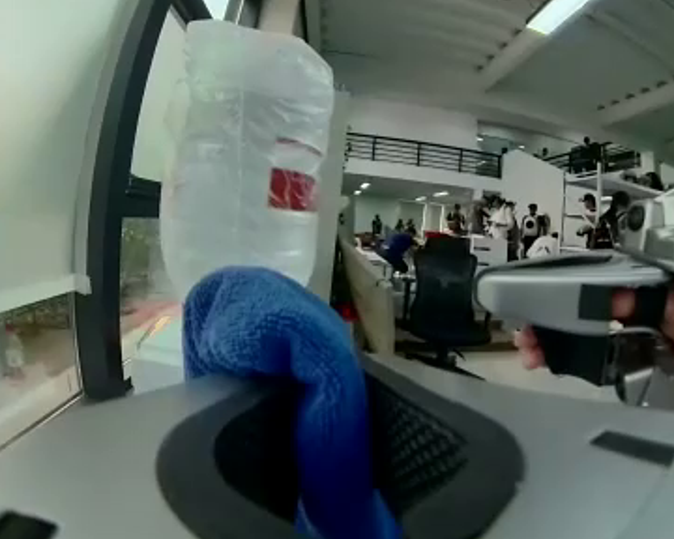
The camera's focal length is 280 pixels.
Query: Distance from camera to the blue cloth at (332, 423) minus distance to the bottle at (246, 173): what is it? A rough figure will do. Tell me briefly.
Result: Close to -241 millimetres.
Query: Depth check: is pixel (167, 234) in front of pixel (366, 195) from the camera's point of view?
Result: yes
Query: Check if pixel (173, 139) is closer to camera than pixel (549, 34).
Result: yes
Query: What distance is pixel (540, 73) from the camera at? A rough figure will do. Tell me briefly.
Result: I'd say 2113 millimetres.
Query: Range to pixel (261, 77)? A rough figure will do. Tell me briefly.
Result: I'd estimate 299 millimetres.
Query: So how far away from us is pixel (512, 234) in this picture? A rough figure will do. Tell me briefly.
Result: It's 3932 millimetres away.
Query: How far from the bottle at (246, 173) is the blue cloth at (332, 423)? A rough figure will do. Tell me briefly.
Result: The distance is about 315 millimetres.
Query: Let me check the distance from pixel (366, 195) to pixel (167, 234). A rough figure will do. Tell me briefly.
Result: Straight line: 4498 millimetres.
